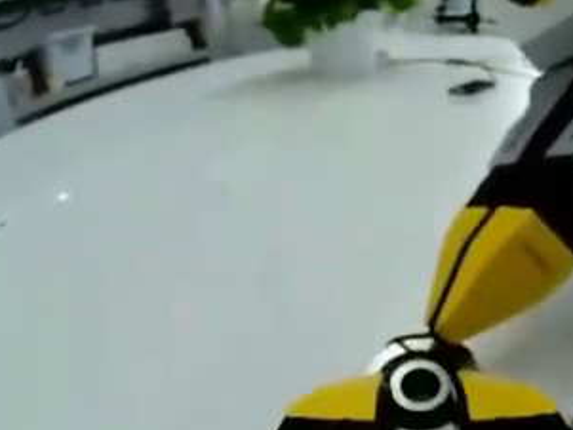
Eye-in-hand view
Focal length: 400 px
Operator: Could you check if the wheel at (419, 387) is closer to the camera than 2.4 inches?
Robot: no
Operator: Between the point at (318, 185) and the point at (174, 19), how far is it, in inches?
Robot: ~107.5 inches
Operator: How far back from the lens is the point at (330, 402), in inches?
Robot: ~3.8 inches
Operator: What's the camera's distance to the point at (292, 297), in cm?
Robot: ~20.3 centimeters
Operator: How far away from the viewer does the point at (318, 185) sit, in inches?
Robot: ~12.4 inches
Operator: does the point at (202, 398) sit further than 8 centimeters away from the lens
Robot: yes
